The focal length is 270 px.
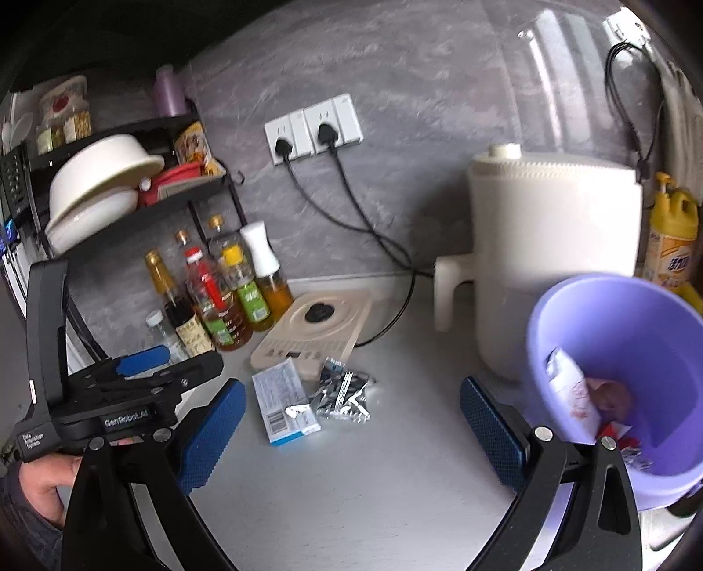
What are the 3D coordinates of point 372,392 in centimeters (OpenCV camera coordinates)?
(2.7, 12.1, 34.3)

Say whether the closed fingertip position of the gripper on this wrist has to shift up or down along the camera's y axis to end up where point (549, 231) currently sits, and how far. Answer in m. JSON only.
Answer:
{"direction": "up", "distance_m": 0.095}

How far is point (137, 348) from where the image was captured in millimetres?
432

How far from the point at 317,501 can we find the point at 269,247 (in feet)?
1.458

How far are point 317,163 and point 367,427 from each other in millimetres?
426

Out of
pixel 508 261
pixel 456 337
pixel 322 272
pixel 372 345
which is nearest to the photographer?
pixel 508 261

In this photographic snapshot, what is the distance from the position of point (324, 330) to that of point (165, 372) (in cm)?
32.5

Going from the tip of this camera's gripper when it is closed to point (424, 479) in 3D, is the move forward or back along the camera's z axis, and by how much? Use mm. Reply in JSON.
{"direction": "forward", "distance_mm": 92}

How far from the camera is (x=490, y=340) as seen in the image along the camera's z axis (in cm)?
29.0

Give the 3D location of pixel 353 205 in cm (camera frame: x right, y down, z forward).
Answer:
(0.3, -17.1, 46.1)

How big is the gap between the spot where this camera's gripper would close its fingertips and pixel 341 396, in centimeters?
19.4

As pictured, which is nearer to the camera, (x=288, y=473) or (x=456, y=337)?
(x=288, y=473)

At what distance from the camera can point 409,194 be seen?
420mm

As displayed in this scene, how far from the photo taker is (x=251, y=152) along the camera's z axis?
0.452m

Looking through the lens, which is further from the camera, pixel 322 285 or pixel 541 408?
pixel 322 285

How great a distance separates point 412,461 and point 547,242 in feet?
0.818

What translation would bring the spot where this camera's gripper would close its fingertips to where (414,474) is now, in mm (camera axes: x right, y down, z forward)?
(63, 141, 100)

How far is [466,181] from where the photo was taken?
0.375m

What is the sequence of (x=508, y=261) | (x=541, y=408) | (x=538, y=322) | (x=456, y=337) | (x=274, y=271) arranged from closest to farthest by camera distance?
(x=541, y=408), (x=538, y=322), (x=508, y=261), (x=456, y=337), (x=274, y=271)

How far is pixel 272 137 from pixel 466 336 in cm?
48.2

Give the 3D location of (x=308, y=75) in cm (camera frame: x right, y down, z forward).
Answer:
(-7.5, -39.1, 33.9)

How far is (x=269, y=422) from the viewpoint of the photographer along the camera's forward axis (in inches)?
11.81

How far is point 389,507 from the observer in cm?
20.3

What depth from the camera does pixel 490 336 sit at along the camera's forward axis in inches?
11.33

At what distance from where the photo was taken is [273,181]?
478 millimetres

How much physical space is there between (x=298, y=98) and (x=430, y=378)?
0.502 metres

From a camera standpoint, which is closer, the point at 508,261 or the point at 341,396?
the point at 508,261
